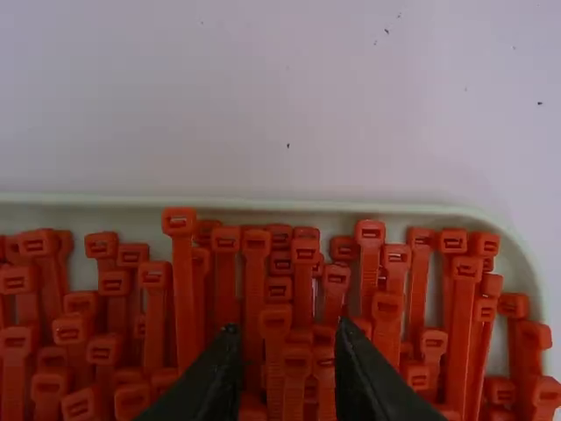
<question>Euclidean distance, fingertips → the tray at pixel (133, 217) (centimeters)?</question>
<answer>6.5 cm</answer>
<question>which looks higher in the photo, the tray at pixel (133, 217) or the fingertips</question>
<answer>the tray at pixel (133, 217)</answer>
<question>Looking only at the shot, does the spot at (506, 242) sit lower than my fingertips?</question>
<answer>no</answer>
